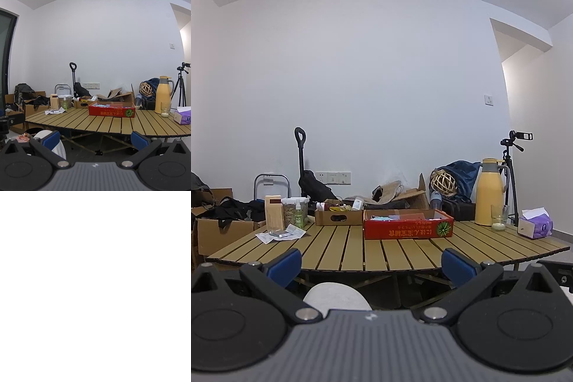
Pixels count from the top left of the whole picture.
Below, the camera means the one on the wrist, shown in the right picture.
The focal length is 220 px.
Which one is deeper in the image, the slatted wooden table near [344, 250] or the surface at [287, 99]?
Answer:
The surface at [287, 99]
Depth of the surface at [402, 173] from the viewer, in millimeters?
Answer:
1600 millimeters
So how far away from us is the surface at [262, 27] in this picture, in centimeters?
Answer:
138.0 centimeters
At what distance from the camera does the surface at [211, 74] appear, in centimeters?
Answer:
135.1 centimeters
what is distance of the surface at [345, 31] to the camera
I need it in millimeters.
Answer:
1483 millimeters
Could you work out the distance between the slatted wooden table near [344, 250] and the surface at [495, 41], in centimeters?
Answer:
233.3 centimeters
